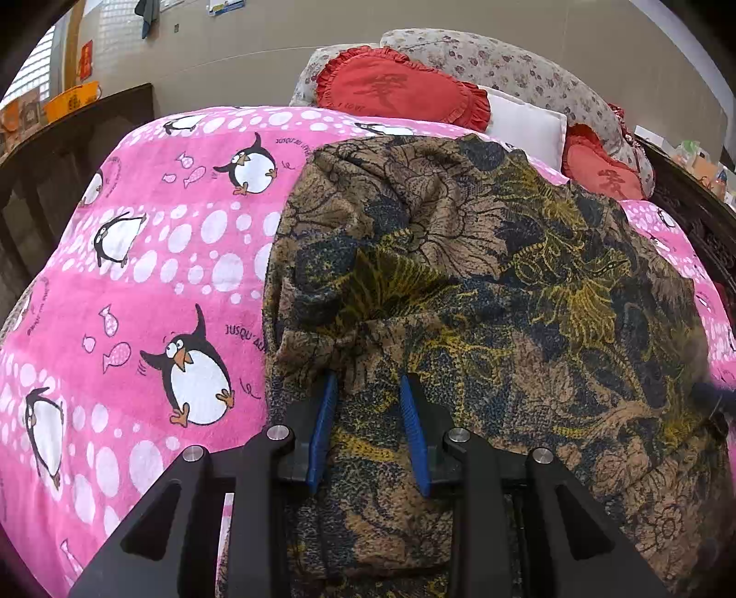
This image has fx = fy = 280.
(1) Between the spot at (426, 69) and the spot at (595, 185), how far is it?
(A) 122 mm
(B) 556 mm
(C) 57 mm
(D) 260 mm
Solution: (B)
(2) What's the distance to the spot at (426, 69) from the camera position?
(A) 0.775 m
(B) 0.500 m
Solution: (B)
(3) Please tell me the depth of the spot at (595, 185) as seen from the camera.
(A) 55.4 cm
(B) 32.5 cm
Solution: (A)
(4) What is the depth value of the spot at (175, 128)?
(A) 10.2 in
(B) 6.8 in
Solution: (B)
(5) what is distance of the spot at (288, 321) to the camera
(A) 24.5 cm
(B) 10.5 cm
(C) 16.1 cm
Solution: (B)
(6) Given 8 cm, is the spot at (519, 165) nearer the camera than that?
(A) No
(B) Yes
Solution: (A)
